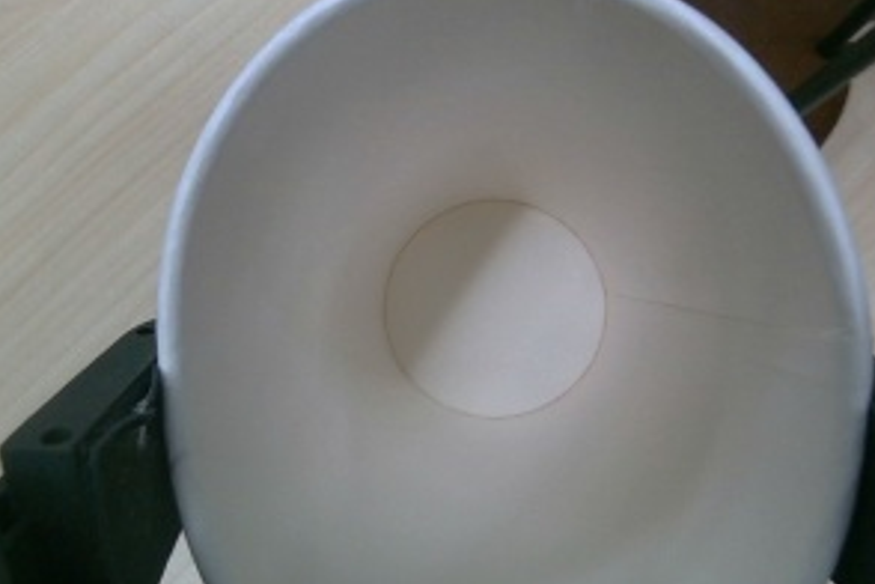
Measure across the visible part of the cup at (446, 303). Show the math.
Actual span: about 8.1 cm
Edge pixels: (162, 303), (864, 303)
Span in pixels = 864 - 162 = 702 px
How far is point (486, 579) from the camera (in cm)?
9.4
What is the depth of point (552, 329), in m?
0.145
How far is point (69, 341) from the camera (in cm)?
22.3
